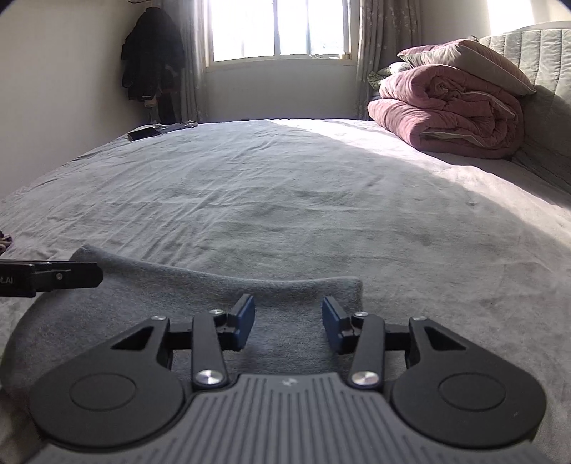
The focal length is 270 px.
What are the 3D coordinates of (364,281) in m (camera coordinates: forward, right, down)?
(0.236, 0.071, 0.041)

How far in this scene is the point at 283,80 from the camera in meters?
2.099

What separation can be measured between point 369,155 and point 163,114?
229.7cm

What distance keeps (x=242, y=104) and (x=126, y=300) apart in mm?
2429

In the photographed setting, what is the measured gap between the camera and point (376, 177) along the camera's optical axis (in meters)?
0.482

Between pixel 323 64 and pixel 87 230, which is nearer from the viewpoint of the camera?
pixel 87 230

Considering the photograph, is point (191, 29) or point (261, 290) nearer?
point (261, 290)

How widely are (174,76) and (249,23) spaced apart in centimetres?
89.7

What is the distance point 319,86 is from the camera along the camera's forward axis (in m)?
2.075

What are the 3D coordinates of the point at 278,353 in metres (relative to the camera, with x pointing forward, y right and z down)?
(0.139, -0.005, 0.065)

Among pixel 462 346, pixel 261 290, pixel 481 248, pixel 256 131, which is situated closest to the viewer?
pixel 462 346

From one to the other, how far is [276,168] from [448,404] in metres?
0.533

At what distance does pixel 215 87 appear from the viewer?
217.4 cm

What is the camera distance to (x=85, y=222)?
1.171 feet

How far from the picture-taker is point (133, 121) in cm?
203.0

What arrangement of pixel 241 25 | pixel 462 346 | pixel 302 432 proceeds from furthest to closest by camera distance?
pixel 241 25, pixel 462 346, pixel 302 432

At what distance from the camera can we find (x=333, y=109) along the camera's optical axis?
7.043 feet

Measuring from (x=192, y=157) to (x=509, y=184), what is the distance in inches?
33.24

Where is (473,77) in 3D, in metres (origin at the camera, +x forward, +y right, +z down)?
(0.617, 0.641, -0.546)

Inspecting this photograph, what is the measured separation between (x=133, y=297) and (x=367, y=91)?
2.258 meters

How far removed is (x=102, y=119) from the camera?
164.6 centimetres

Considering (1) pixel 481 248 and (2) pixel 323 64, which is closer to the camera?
(1) pixel 481 248

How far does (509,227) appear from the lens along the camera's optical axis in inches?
12.14
